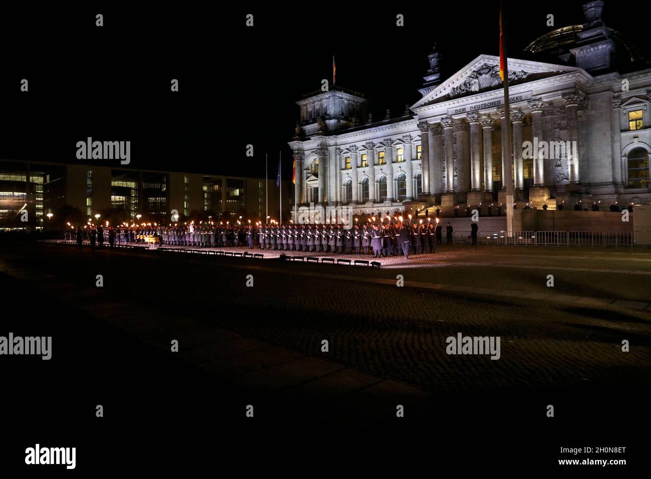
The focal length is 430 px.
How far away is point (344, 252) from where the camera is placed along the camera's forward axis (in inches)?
1147

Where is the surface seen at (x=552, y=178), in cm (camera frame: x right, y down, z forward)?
(2449, -662, 4688)

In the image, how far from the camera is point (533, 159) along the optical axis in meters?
52.3

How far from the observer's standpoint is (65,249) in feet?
131

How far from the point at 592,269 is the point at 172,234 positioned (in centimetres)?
3973

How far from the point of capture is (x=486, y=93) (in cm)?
5119

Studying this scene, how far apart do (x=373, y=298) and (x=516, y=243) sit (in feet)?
77.5

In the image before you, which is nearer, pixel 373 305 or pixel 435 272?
pixel 373 305

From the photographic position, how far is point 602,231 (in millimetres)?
33688

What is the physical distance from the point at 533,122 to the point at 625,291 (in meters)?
42.7

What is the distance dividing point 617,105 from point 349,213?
1599 inches

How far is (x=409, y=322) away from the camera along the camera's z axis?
862 cm

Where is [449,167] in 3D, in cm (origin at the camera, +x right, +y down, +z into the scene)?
(1610, -930, 5622)

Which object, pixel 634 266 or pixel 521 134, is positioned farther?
pixel 521 134

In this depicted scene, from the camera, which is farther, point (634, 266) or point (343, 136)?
point (343, 136)

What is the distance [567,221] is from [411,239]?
1872 cm

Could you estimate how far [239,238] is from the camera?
138 ft

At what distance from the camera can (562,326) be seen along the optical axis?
26.6 feet

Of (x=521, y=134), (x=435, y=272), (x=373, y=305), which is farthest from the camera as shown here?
(x=521, y=134)

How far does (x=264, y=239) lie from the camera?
35500mm

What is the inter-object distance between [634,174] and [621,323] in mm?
47472

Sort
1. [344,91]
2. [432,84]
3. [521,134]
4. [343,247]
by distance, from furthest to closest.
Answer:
[344,91], [432,84], [521,134], [343,247]
